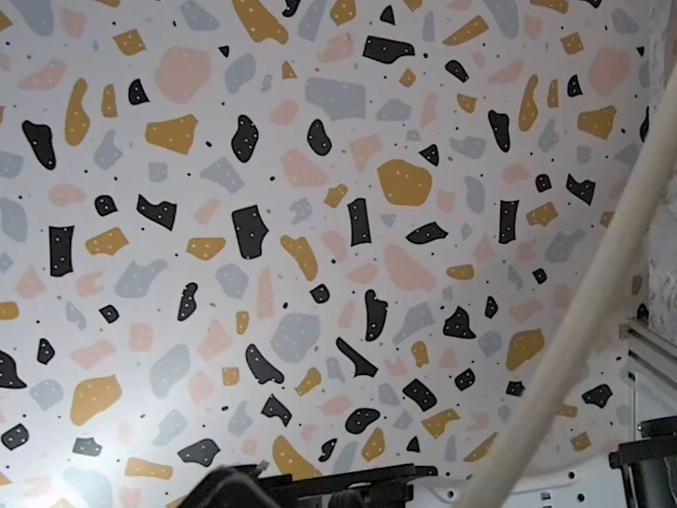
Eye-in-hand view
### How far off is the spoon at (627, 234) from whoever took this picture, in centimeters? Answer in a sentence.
In camera coordinates, the spoon at (627, 234) has a depth of 13.3 cm.

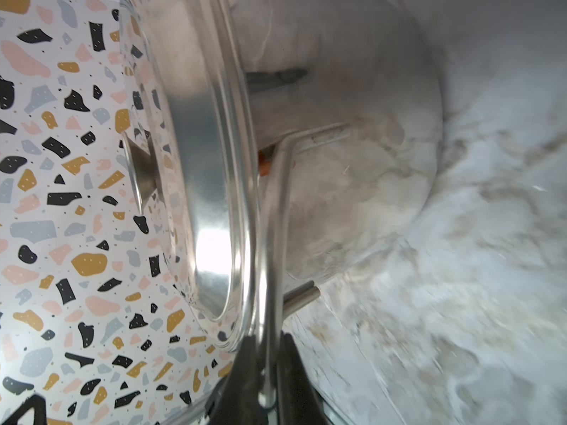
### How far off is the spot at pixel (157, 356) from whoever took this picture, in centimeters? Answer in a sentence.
In camera coordinates, the spot at pixel (157, 356) has a depth of 62.9 cm.

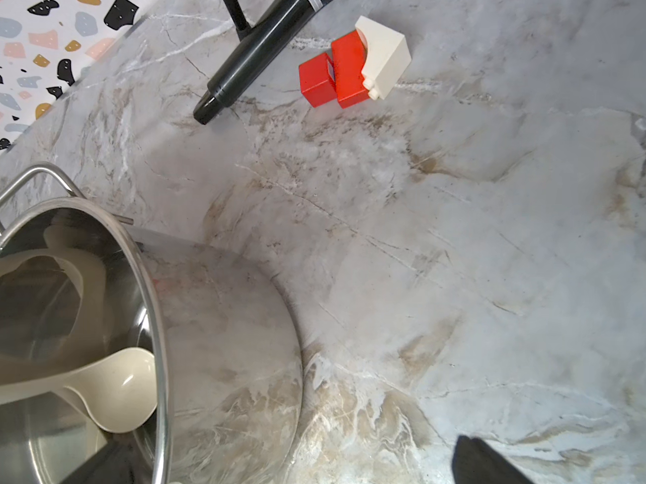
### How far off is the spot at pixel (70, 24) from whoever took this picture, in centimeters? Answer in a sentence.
In camera coordinates, the spot at pixel (70, 24) has a depth of 51.2 cm.

